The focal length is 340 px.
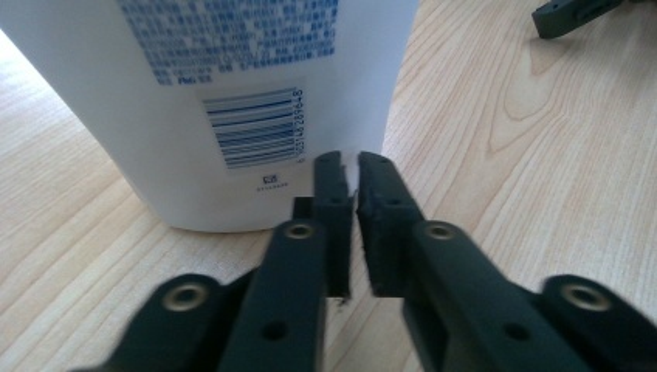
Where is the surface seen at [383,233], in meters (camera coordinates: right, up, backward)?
(0.013, -0.011, -0.081)

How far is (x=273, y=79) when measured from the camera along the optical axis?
8.5cm

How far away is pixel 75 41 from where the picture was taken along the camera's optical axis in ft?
0.236

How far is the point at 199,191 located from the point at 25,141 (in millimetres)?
108

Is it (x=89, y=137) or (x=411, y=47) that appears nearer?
(x=89, y=137)

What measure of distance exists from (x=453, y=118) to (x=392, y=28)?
0.102 metres

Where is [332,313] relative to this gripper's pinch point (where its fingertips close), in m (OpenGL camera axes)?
(-0.008, -0.046, -0.015)

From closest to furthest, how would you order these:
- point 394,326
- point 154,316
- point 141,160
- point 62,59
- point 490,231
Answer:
point 154,316
point 62,59
point 141,160
point 394,326
point 490,231

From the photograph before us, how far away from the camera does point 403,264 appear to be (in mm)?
84

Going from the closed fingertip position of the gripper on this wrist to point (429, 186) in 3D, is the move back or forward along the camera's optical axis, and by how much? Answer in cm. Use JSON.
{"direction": "forward", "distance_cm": 4.5}

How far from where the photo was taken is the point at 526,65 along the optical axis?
20.1 centimetres

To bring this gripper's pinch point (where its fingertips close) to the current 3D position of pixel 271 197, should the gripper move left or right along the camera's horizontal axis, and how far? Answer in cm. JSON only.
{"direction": "left", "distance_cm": 2.8}

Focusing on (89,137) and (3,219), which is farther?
(89,137)

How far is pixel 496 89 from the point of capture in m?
0.190

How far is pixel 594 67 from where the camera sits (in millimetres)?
205

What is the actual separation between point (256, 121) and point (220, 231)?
60mm

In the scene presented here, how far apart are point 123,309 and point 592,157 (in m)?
0.224

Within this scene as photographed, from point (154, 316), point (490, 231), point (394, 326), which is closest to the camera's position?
point (154, 316)

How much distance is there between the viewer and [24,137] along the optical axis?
15.7 centimetres

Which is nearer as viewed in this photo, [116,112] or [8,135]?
[116,112]

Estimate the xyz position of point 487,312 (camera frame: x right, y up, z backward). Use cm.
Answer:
(2.5, -2.0, -5.3)

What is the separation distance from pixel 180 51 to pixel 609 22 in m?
0.284

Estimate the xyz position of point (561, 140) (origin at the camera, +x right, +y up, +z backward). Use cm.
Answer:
(12.2, 2.4, -17.5)

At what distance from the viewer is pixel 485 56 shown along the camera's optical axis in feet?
0.667

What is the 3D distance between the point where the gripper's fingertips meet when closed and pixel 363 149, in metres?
0.014

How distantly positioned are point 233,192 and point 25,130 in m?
0.121

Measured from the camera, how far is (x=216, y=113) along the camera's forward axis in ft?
0.295
